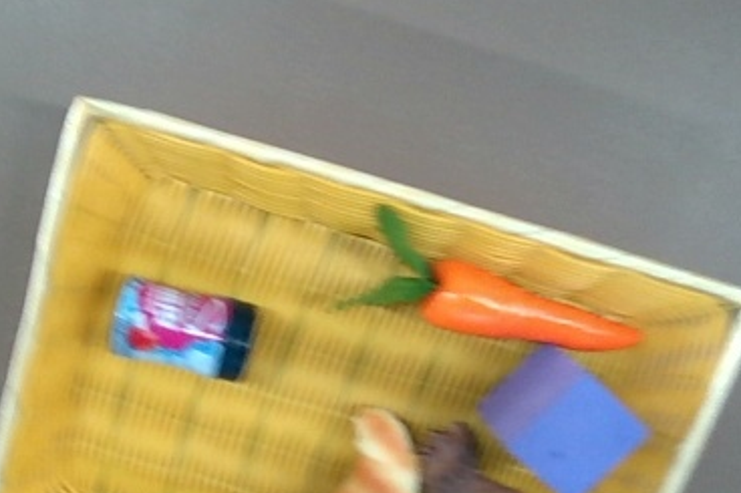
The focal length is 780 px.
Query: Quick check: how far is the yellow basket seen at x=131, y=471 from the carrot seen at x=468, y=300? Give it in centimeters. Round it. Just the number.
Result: 24
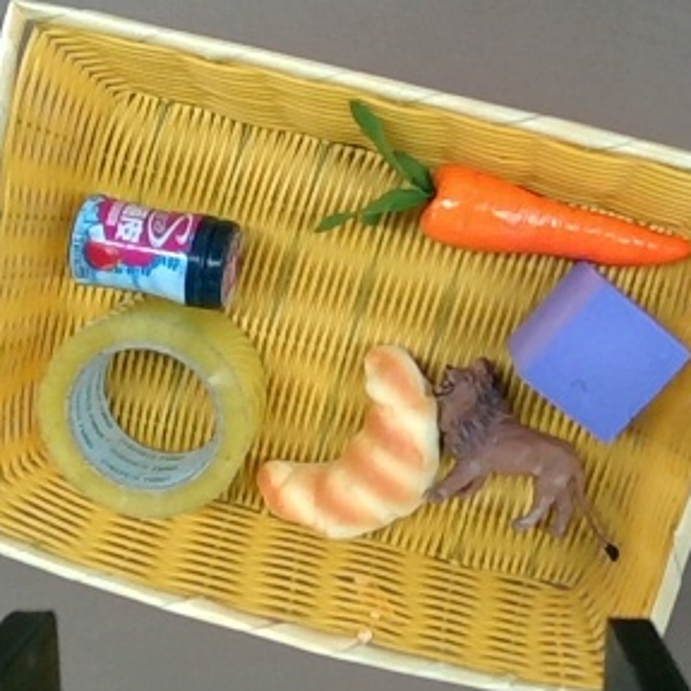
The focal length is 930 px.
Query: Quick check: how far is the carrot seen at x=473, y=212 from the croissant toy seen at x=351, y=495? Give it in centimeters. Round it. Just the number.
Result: 16
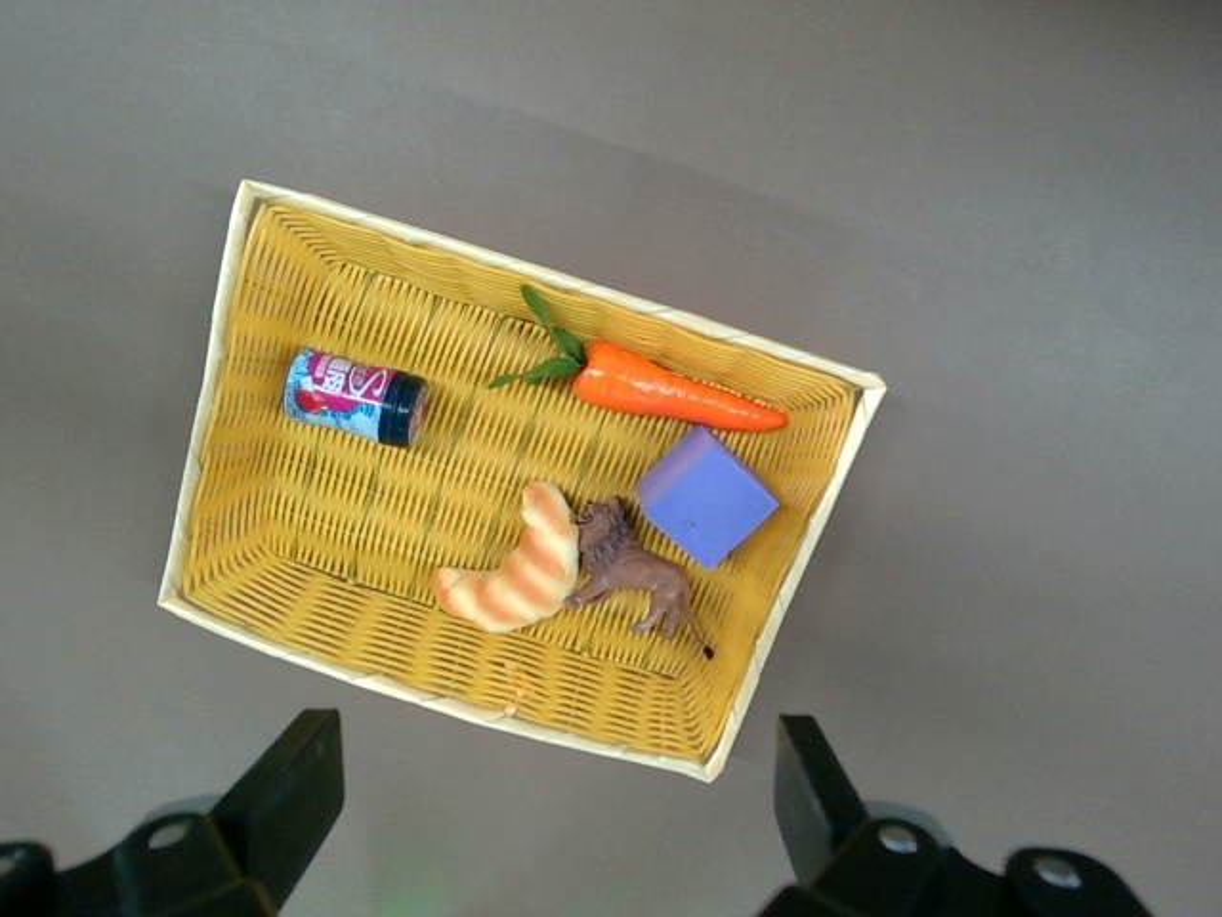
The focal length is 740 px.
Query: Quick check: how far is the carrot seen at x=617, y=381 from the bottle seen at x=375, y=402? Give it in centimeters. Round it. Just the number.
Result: 15
